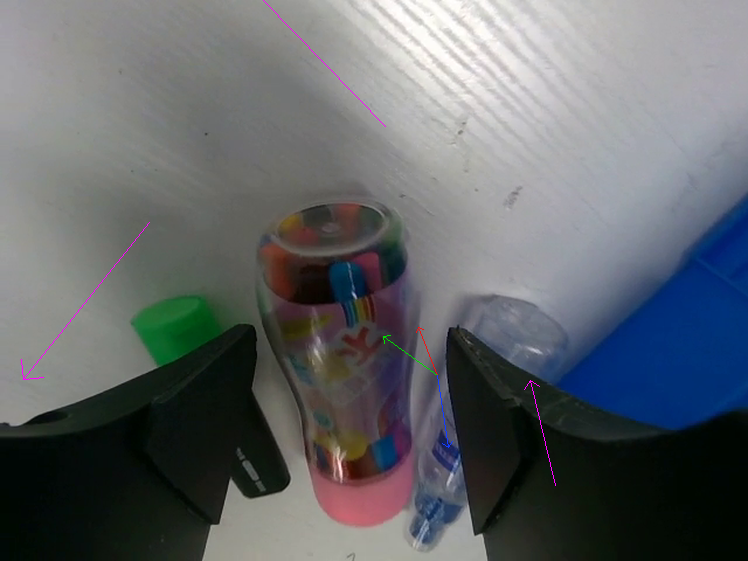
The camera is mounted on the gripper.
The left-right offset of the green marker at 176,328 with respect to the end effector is 2 in to the left.
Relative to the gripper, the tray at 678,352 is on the right.
